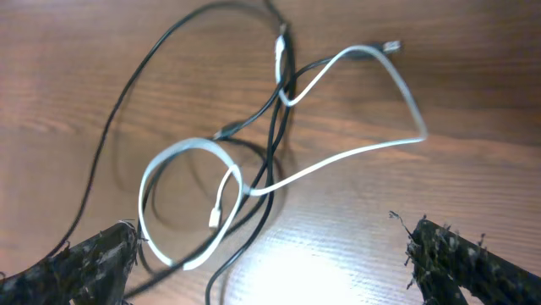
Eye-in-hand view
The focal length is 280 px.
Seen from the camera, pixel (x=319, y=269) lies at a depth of 10.2 inches.
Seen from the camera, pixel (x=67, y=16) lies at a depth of 17.1 inches.
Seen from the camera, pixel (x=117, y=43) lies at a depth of 15.2 inches.
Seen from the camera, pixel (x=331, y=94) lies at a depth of 10.6 inches.
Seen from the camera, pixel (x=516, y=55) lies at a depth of 8.6 inches.
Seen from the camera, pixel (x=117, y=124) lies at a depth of 14.6 inches.
